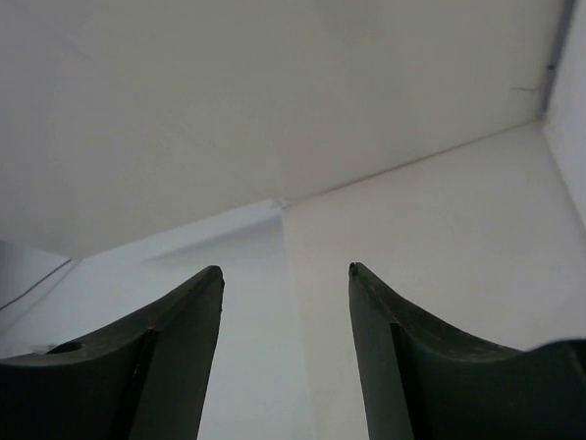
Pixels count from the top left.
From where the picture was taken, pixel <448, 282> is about 73.1 centimetres away.
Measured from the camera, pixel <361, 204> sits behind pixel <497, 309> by 16.5 centimetres.
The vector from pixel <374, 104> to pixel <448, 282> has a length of 36.4 centimetres.
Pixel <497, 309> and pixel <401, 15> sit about 51.9 centimetres from each other.
